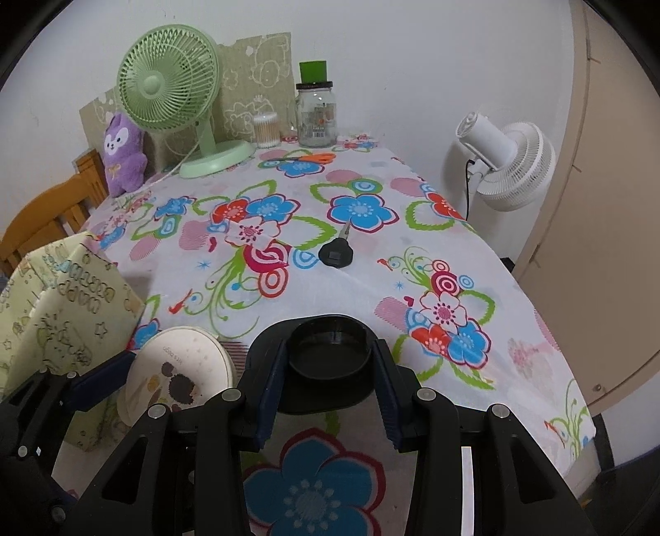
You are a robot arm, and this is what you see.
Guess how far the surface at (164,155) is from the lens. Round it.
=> 50 cm
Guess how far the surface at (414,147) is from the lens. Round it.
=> 62 cm
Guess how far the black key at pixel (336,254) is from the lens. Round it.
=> 23 cm
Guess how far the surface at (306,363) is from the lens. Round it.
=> 11 cm
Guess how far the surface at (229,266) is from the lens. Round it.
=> 23 cm
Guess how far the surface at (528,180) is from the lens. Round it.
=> 41 cm
